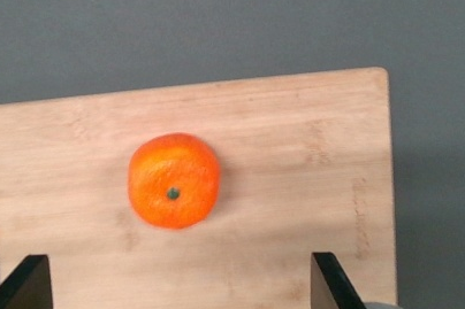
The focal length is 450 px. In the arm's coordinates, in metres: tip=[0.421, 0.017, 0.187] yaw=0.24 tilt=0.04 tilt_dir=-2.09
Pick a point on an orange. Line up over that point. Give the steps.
Orange: at (175, 167)
Going straight down, the gripper lands at: (201, 182)
Gap right in the picture ≈ -0.017 m
Gap up in the picture ≈ 0.011 m
Picture right, in the arm's axes = (cos(yaw), sin(yaw)) = (cos(0.24), sin(0.24)) = (0.971, 0.238)
Picture up, in the arm's axes = (-sin(yaw), cos(yaw)) = (-0.238, 0.971)
Move = gap right * picture right + gap up * picture up = -0.017 * (0.971, 0.238) + 0.011 * (-0.238, 0.971) = (-0.019, 0.007) m
New position = tip + move = (0.421, 0.017) + (-0.019, 0.007) = (0.402, 0.024) m
Length of the move = sqrt((-0.019)^2 + 0.007^2) = 0.02025 m
Already lined up (within 0.02 m)? 0.02025 >= 0.02, so no
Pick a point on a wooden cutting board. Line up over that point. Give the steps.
Wooden cutting board: at (211, 293)
Going straight down, the gripper lands at: (201, 182)
Gap right in the picture ≈ 0.002 m
Gap up in the picture ≈ -0.111 m
Picture right, in the arm's axes = (cos(yaw), sin(yaw)) = (cos(0.24), sin(0.24)) = (0.971, 0.238)
Picture up, in the arm's axes = (-sin(yaw), cos(yaw)) = (-0.238, 0.971)
Move = gap right * picture right + gap up * picture up = 0.002 * (0.971, 0.238) + (-0.111) * (-0.238, 0.971) = (0.028, -0.107) m
New position = tip + move = (0.421, 0.017) + (0.028, -0.107) = (0.449, -0.090) m
Length of the move = sqrt(0.028^2 + (-0.107)^2) = 0.111 m
Already lined up (within 0.02 m)? 0.111 >= 0.02, so no
